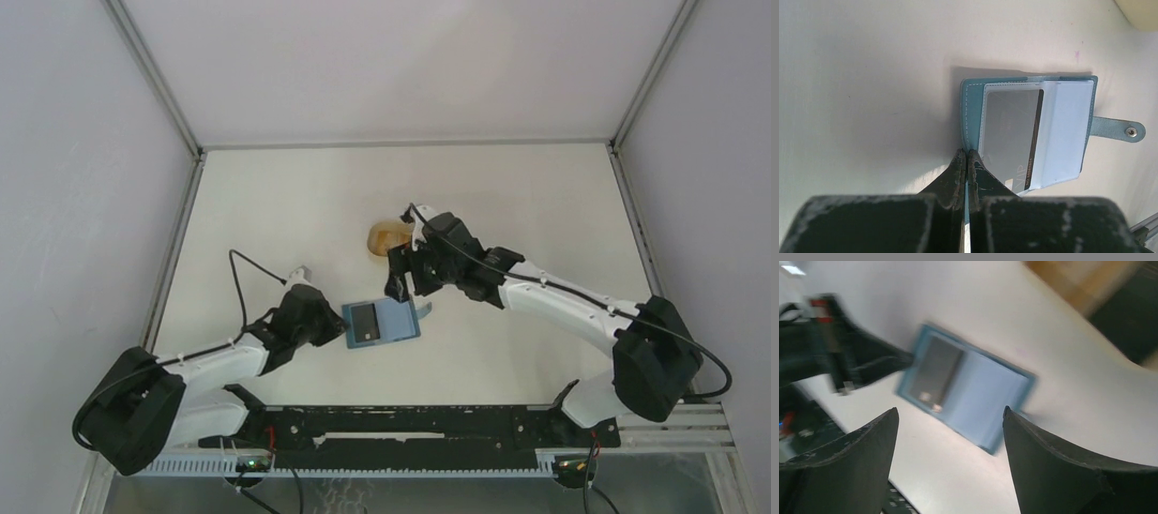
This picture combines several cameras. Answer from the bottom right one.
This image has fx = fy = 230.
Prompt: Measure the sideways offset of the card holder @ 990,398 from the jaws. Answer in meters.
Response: right by 0.047 meters

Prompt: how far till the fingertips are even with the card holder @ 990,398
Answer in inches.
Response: 3.1 inches

